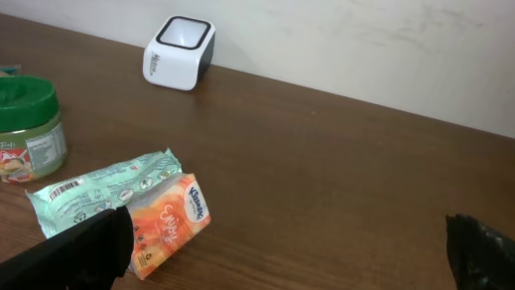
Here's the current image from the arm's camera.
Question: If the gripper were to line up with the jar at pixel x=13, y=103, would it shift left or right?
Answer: left

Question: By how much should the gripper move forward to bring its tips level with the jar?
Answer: roughly 18.0 cm

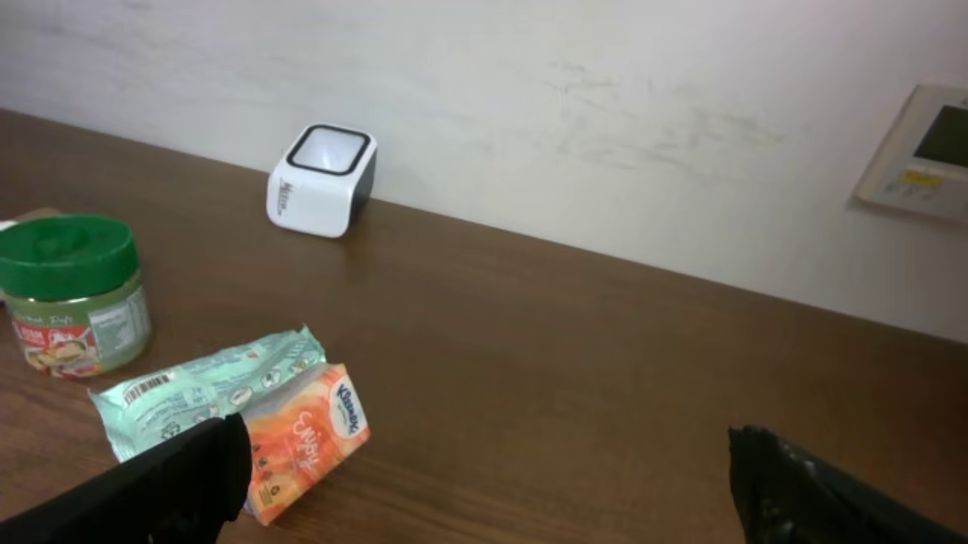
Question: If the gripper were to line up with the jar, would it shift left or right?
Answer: left

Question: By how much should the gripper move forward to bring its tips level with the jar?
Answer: roughly 17.3 cm

